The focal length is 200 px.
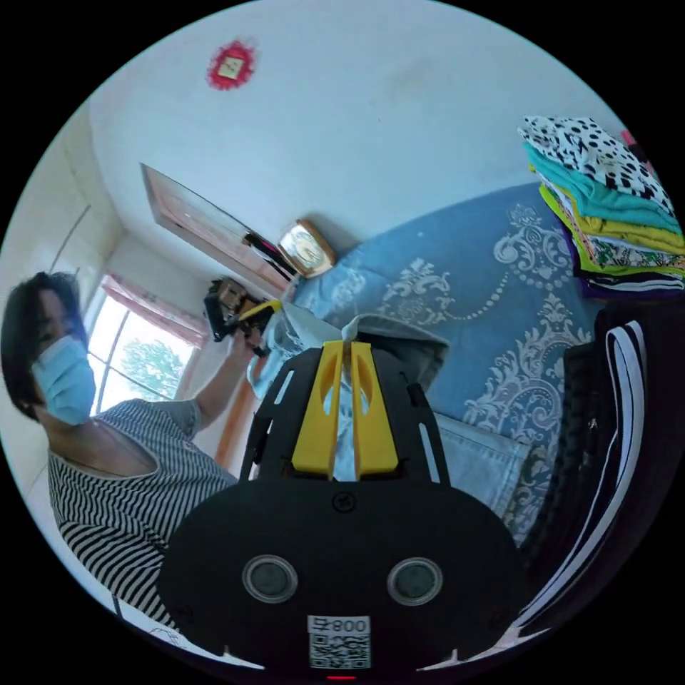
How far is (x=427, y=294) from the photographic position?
0.51 meters

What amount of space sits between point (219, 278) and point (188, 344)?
4.412ft

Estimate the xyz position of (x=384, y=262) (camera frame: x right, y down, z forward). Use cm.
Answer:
(15.0, -33.0, 72.4)

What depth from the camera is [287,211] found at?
0.92 m

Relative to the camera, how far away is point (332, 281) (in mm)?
1006

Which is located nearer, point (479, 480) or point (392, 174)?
point (479, 480)

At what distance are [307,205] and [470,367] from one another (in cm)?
98.8

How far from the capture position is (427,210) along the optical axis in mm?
633

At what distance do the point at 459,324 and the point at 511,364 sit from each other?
0.15 meters

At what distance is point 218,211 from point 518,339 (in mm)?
1726

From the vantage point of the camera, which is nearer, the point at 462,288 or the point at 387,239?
the point at 462,288

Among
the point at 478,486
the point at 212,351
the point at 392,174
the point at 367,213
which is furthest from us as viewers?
the point at 212,351

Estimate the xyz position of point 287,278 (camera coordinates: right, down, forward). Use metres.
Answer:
(-0.457, -0.554, 1.497)

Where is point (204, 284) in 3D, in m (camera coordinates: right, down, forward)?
(-2.172, -0.990, 2.552)

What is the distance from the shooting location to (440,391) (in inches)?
14.76

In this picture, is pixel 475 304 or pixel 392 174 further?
pixel 392 174

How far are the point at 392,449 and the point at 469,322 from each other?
42.2 centimetres

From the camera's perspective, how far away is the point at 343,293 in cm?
86.6

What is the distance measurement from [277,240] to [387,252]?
835 millimetres

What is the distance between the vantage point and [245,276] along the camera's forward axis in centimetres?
198.6

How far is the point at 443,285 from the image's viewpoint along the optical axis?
481mm

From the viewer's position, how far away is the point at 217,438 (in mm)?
3121

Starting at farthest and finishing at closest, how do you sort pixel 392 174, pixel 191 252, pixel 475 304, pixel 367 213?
pixel 191 252 > pixel 367 213 > pixel 392 174 > pixel 475 304
